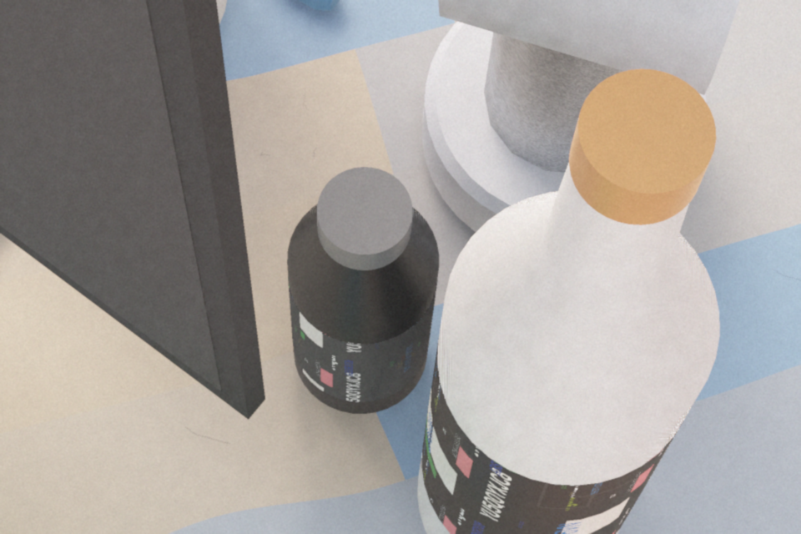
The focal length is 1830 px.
[request] Can you tell how far the bottle near (x=576, y=329) is from the camera? I need it in millimeters.
[reply] 457
[request] Can you tell how far the surface at (x=638, y=486) is from the camera? I need it in millimeters.
[reply] 558
[request] Can you tell how far the surface at (x=146, y=78) is from the camera? I need it in millimeters.
[reply] 356
[request] Can you tell how far the surface at (x=796, y=17) is from the camera? I need it in millimeters.
[reply] 754
[request] Can you tell how far the surface at (x=282, y=302) is from the camera? I need it in millimeters.
[reply] 700
[request] Can you tell how far the surface at (x=655, y=287) is from the camera? I need it in millimeters.
[reply] 451
